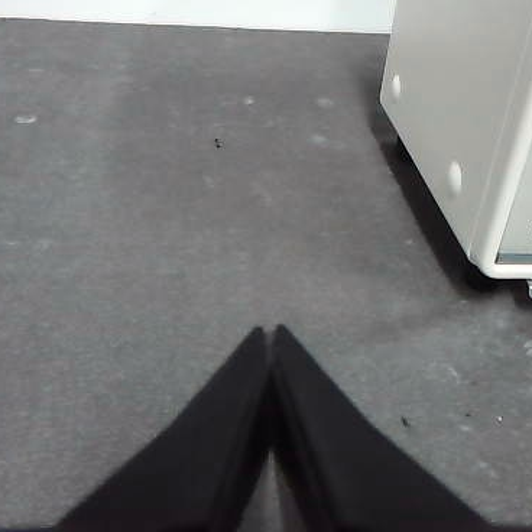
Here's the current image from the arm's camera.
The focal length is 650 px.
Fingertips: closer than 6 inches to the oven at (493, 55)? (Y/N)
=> N
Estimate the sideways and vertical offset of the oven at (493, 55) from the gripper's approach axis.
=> right 4.0 inches, then up 0.8 inches
